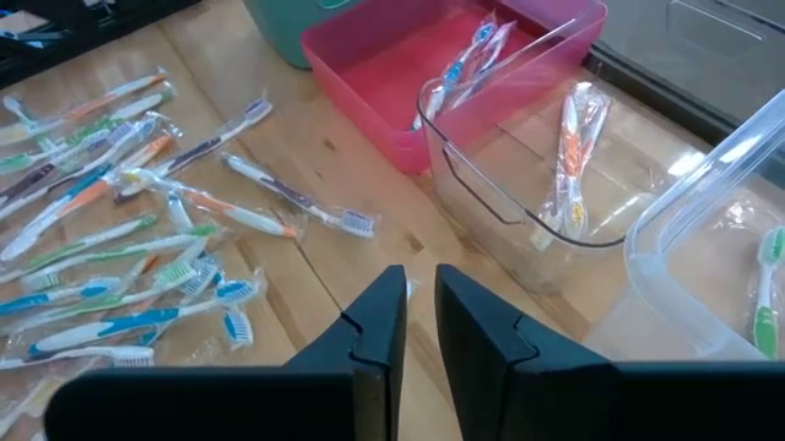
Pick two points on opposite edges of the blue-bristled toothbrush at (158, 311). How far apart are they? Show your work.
Real size ≈ 18.2 cm
Endpoints: (32, 344), (256, 287)
Size in the image = √((256 - 32)² + (344 - 287)²) = 231 px
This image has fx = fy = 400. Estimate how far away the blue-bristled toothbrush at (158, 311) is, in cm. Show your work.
Depth = focal length · real size / size in the image = 400 · 18.2 / 231 = 31.5 cm
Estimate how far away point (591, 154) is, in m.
0.371
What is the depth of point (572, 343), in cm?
6.6
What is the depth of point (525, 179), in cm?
36.5
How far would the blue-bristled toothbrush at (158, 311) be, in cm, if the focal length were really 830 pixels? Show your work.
Depth = focal length · real size / size in the image = 830 · 18.2 / 231 = 65.4 cm
